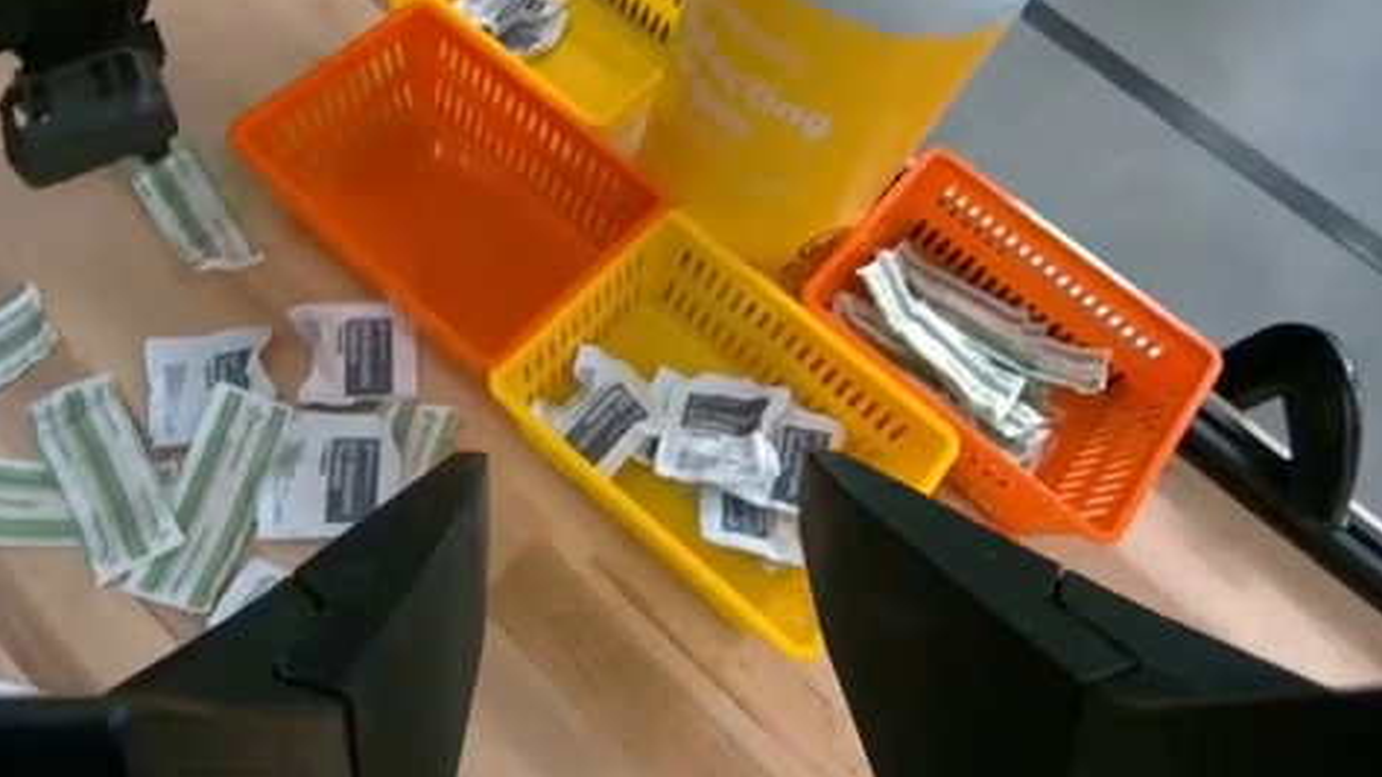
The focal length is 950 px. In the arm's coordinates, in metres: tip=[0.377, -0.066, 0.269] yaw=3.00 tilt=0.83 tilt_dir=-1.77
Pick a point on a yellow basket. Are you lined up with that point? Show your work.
Yellow basket: at (679, 308)
Where the gripper would land, going straight down: (554, 702)
Error right in the image ≈ 0.055 m
Error up in the image ≈ 0.165 m
Image right, in the arm's axes = (cos(yaw), sin(yaw)) = (cos(3.00), sin(3.00)) = (-0.990, 0.141)
Image up, in the arm's axes = (-sin(yaw), cos(yaw)) = (-0.141, -0.990)
Move = error right × image right + error up × image up = 0.055 × (-0.990, 0.141) + 0.165 × (-0.141, -0.990) = (-0.078, -0.156) m
Goal = tip + move = (0.377, -0.066) + (-0.078, -0.156) = (0.299, -0.222) m
Length of the move = √((-0.078)² + (-0.156)²) = 0.174 m
Lined up (within 0.02 m)? 0.174 ≥ 0.02, so no
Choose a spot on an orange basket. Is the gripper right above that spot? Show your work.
Orange basket: at (945, 208)
Where the gripper would land, going straight down: (554, 702)
Error right in the image ≈ 0.180 m
Error up in the image ≈ 0.213 m
Image right, in the arm's axes = (cos(yaw), sin(yaw)) = (cos(3.00), sin(3.00)) = (-0.990, 0.141)
Image up, in the arm's axes = (-sin(yaw), cos(yaw)) = (-0.141, -0.990)
Move = error right × image right + error up × image up = 0.180 × (-0.990, 0.141) + 0.213 × (-0.141, -0.990) = (-0.208, -0.185) m
Goal = tip + move = (0.377, -0.066) + (-0.208, -0.185) = (0.169, -0.251) m
Length of the move = √((-0.208)² + (-0.185)²) = 0.278 m
Lined up (within 0.02 m)? 0.278 ≥ 0.02, so no
